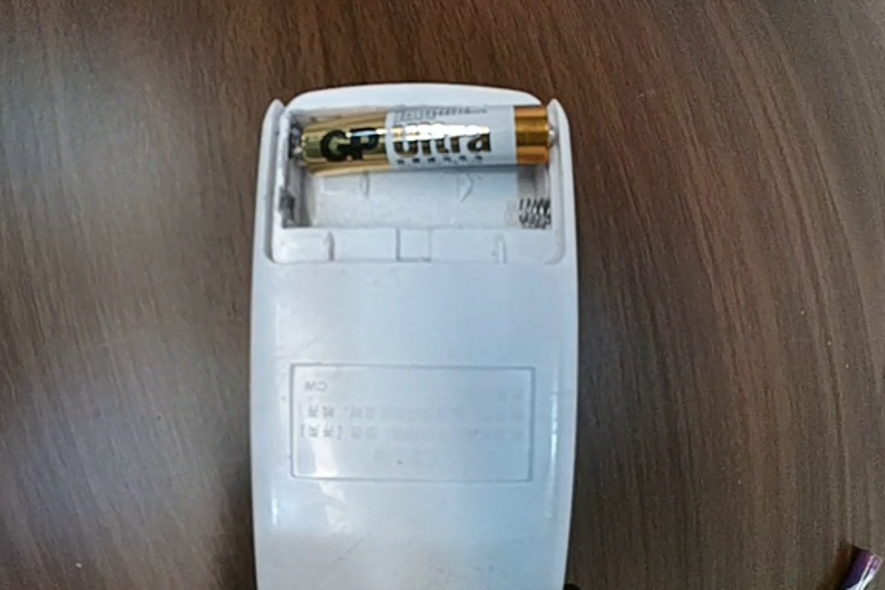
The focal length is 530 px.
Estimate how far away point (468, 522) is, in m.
0.081
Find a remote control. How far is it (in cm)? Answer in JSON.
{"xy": [416, 434], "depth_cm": 8.1}
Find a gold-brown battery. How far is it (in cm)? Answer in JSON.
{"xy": [422, 142], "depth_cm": 8.2}
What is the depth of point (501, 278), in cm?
8.1
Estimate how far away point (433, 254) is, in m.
0.081
